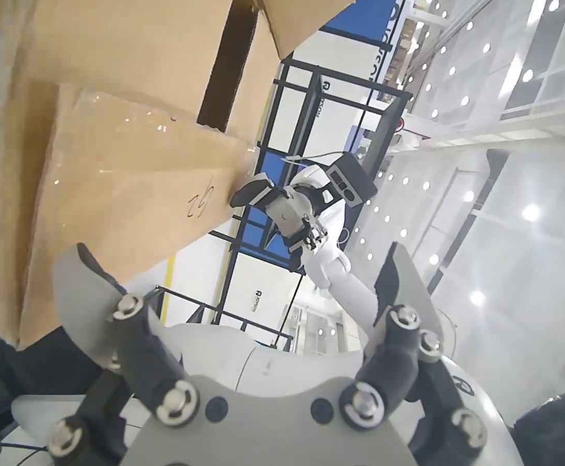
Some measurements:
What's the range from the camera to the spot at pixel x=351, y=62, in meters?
2.680 m
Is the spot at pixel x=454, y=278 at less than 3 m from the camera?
No
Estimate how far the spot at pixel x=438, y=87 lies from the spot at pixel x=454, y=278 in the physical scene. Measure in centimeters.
379.4 cm
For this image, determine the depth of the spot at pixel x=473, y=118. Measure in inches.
169.3 in
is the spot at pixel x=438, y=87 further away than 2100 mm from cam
Yes
